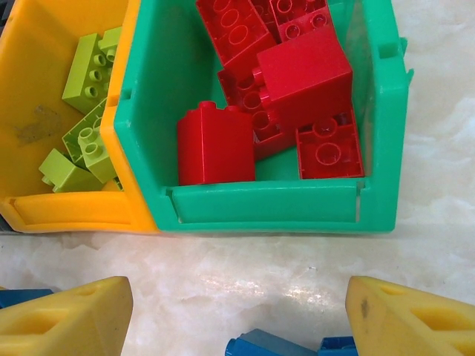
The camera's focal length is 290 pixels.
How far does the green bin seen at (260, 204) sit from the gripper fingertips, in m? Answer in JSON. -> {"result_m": 0.055}
